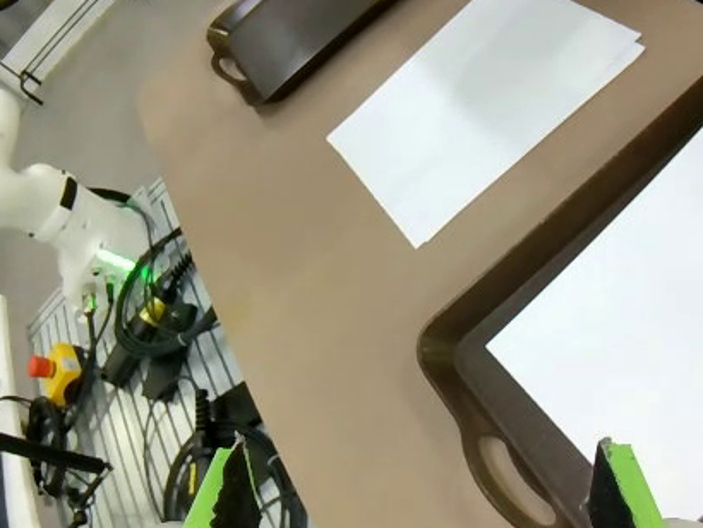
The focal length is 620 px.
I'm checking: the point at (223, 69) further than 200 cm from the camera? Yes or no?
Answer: no
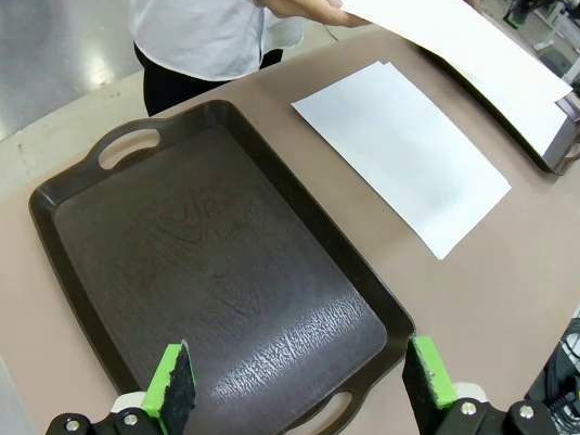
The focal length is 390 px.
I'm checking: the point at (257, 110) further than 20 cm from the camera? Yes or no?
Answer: yes
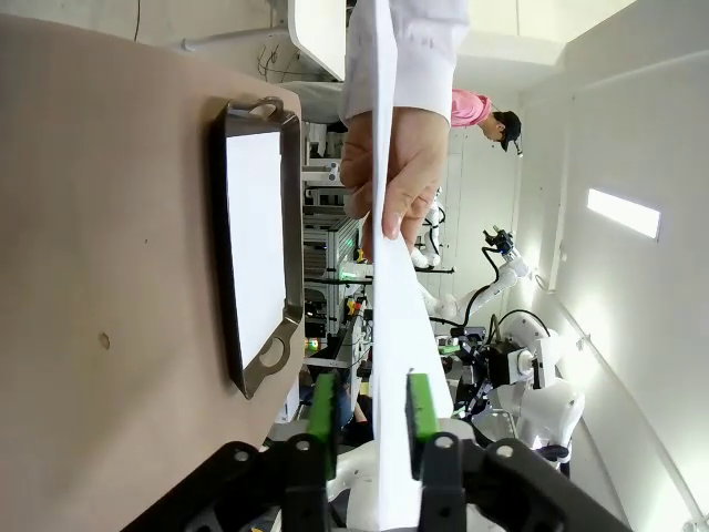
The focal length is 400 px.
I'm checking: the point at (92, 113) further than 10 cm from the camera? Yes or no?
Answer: yes
